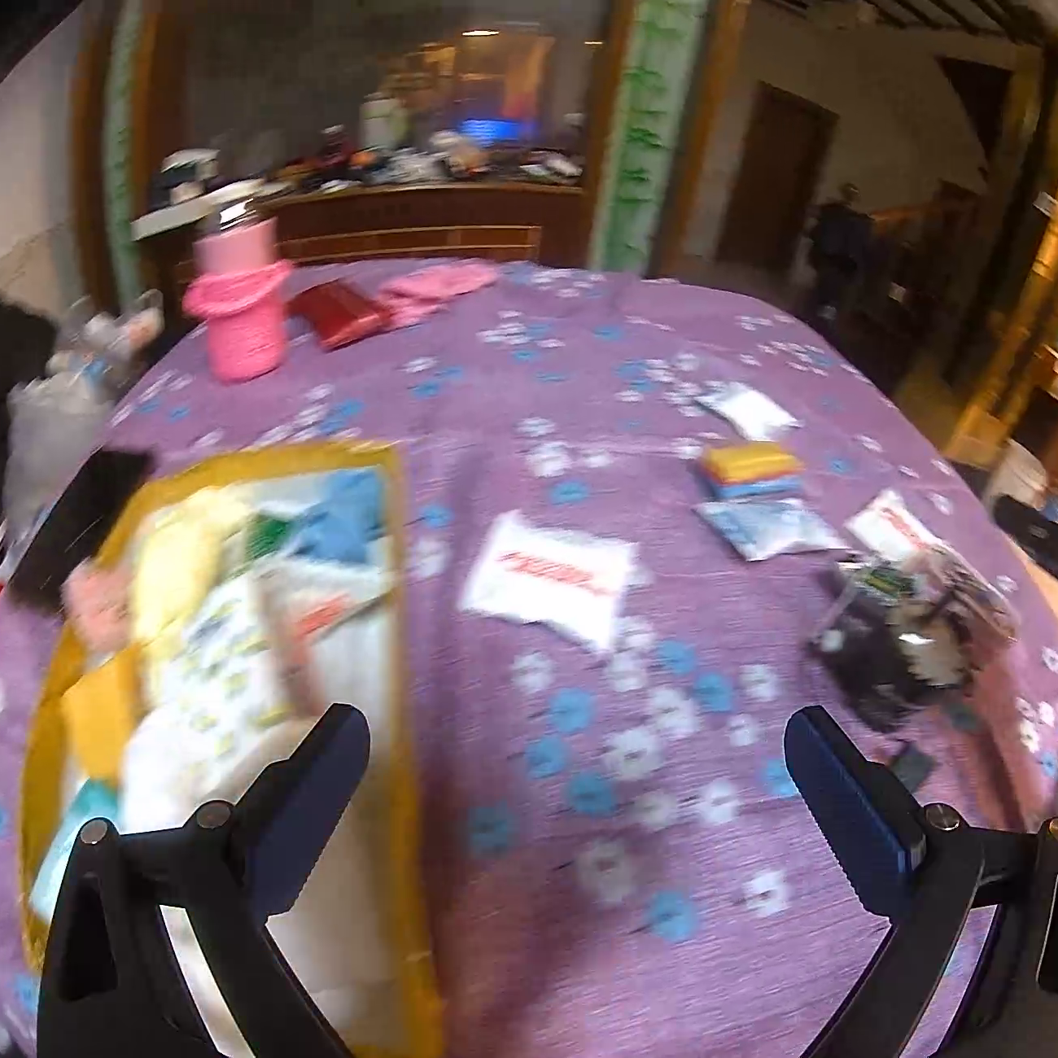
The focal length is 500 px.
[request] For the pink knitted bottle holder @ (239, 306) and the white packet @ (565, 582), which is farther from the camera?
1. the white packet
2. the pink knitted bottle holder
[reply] 2
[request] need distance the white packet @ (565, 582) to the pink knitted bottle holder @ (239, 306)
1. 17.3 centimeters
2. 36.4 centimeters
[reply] 2
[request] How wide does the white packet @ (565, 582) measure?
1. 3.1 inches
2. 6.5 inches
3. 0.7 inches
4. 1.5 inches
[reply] 1
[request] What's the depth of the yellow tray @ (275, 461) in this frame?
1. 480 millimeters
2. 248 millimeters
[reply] 2
